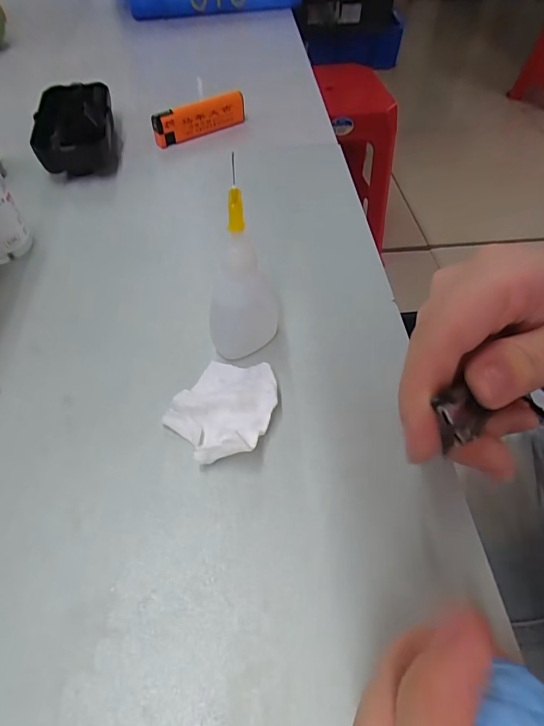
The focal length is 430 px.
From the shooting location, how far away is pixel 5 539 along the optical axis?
6.72 inches

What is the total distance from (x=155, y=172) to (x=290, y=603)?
0.307 metres

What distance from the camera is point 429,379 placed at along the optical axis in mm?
129

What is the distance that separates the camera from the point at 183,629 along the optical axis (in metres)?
0.153

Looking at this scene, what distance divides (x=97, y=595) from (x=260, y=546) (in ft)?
0.204

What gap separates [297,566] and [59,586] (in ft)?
0.293

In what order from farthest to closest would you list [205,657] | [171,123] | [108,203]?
[171,123] > [108,203] > [205,657]

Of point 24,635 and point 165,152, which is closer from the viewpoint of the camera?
point 24,635

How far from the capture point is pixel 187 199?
319 mm

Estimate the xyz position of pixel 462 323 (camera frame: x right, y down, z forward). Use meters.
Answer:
(0.060, -0.012, 0.137)

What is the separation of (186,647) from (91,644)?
0.033 meters

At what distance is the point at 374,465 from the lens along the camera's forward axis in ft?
0.627

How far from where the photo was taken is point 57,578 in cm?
16.3

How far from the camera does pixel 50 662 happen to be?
14.8cm

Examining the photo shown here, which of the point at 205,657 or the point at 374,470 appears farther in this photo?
the point at 374,470

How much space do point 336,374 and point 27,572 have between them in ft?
0.513

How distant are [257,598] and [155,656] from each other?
3.9 cm

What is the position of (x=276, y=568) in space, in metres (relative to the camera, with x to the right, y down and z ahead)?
(0.002, 0.079, 0.166)

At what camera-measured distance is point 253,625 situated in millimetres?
154

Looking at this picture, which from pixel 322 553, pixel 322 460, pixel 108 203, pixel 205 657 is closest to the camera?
pixel 205 657

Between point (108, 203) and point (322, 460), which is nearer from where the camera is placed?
point (322, 460)

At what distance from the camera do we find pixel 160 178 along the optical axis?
327 mm

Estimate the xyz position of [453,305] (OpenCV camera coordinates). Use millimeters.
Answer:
(58, -19, 139)
